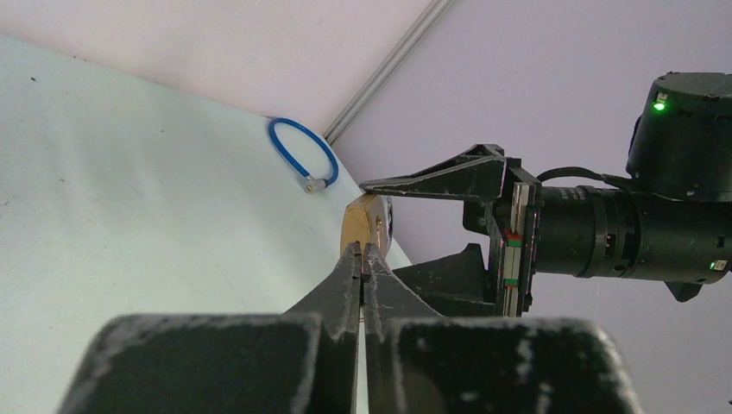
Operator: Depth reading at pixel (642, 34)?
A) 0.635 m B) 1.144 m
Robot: A
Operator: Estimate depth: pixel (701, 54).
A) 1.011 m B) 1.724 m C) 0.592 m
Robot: C
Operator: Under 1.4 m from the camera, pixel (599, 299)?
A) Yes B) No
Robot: A
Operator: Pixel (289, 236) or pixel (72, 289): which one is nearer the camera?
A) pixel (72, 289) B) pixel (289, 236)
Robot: A
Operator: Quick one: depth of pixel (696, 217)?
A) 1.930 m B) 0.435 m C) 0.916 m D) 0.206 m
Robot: D
